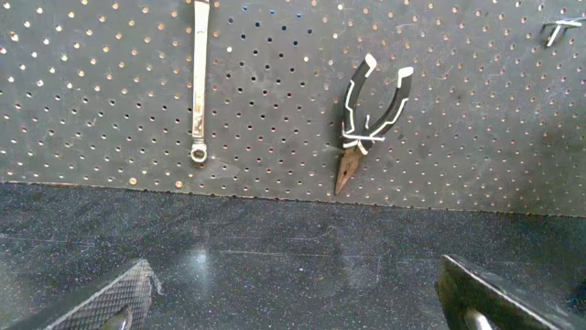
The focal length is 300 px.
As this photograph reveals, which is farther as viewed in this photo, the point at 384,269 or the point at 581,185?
the point at 581,185

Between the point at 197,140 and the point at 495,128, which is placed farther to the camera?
the point at 495,128

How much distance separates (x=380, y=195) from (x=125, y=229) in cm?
29.7

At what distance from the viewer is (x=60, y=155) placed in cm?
32.5

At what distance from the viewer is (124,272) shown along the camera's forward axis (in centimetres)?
8.4

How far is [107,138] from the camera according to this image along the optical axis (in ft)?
1.053

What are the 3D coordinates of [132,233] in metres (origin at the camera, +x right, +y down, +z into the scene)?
(-0.154, 0.067, 0.294)

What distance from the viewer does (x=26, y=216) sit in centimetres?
29.4

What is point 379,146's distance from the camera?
35.2 centimetres

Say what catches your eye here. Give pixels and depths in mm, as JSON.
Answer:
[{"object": "wrench", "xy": [199, 82], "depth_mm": 298}]

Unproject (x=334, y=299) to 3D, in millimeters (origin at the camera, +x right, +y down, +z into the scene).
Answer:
(42, 117, 261)

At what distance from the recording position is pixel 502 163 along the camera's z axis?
37.4 cm

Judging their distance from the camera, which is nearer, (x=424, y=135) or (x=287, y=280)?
(x=287, y=280)

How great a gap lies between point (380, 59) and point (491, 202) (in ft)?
0.845

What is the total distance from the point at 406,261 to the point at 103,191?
347 mm

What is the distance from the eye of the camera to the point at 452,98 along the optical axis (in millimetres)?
333

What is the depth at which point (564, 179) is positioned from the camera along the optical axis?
0.390 metres

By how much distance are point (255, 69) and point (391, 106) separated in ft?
0.458
